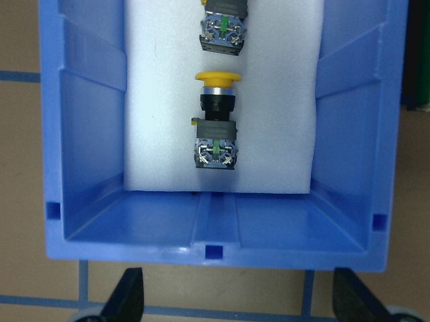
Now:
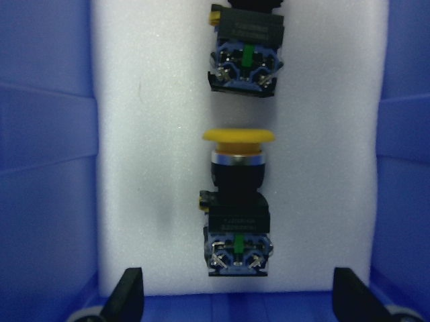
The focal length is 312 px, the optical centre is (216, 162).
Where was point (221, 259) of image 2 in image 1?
[204, 158]
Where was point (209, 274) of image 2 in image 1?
[197, 167]
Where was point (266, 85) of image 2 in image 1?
[236, 43]
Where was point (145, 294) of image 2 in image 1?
[154, 190]
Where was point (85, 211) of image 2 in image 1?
[117, 127]
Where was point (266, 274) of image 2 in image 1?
[234, 170]
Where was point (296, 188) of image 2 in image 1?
[259, 120]
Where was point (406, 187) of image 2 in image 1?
[327, 114]
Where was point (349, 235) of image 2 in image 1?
[295, 154]
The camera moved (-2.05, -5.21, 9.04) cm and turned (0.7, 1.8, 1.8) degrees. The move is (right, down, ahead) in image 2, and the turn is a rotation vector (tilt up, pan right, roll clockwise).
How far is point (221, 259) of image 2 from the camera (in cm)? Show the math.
In image 1: (204, 158)
Lens distortion: small
Without the rotation = (204, 158) rotated by (-0.7, -1.8, -1.8) degrees = (194, 162)
Parallax in y = 162 − 259 = -97 px
Pixels from centre = 162 − 162 = 0 px
Depth = (focal length × move down − pixels from centre × move ahead) / parallax = (312 × (-5.21) − 0 × 9.04) / (-97) = (-1625.52 − 0) / (-97) = -1625.52 / (-97) = 16.8 cm
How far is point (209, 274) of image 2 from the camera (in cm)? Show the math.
In image 1: (197, 167)
Lens distortion: small
Without the rotation = (197, 167) rotated by (-0.7, -1.8, -1.8) degrees = (187, 172)
Parallax in y = 172 − 274 = -102 px
Pixels from centre = 172 − 162 = 10 px
Depth = (focal length × move down − pixels from centre × move ahead) / parallax = (312 × (-5.21) − 10 × 9.04) / (-102) = (-1625.52 − 90.4) / (-102) = -1715.92 / (-102) = 16.8 cm
